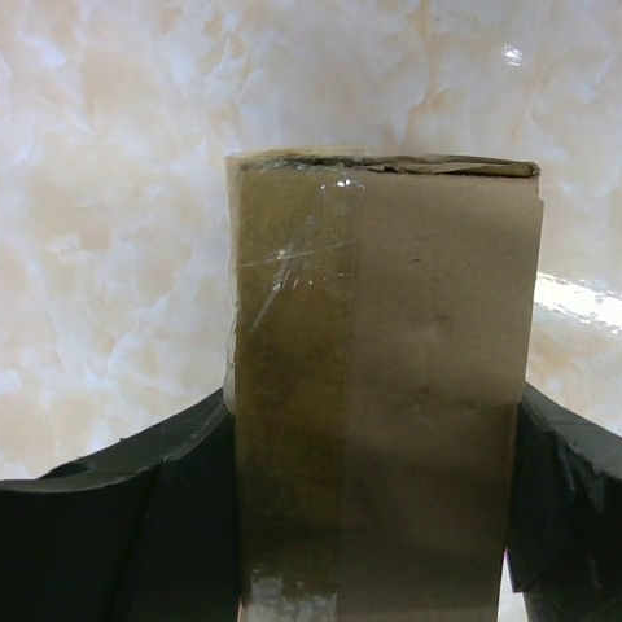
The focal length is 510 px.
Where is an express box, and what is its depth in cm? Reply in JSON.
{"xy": [433, 388], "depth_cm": 10.4}
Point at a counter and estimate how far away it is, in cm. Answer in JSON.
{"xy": [80, 195], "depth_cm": 21.7}
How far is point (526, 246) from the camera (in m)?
0.100
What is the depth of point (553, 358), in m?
0.204
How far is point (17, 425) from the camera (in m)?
0.245
